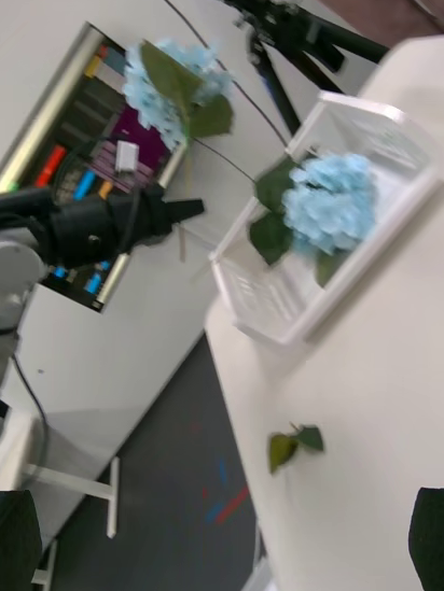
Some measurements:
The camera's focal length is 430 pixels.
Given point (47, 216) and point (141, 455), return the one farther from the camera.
I think point (141, 455).
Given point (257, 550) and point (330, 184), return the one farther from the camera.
I think point (257, 550).
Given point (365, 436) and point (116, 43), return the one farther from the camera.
I think point (116, 43).
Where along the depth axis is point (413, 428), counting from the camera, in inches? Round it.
The depth is 18 inches.
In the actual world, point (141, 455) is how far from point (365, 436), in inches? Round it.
approx 103 inches
